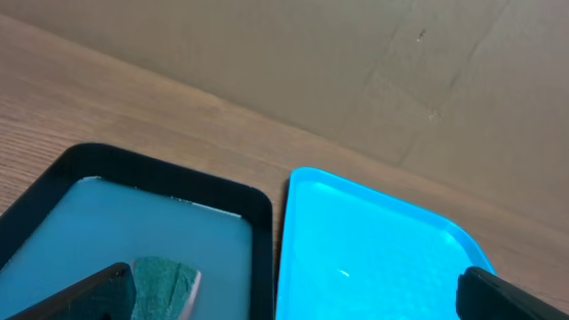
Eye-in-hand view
<question>For this photo, is point 342,184 or point 350,292 closer to the camera?</question>
<answer>Point 350,292.</answer>
<question>what depth is point 207,269 at</question>
<answer>Roughly 28.6 centimetres.</answer>
<question>Need depth of point 464,317 from the camera.</question>
<answer>Roughly 9.0 centimetres.</answer>
<question>Identify the one closer to the camera: point 503,115 or point 451,305.</question>
<answer>Point 451,305.</answer>
<question>Compute the norm of the vector from point 503,115 to point 207,269.</question>
<answer>Roughly 61.0 centimetres.</answer>
<question>Report the depth value at point 69,256.</question>
<answer>Roughly 25.0 centimetres.</answer>
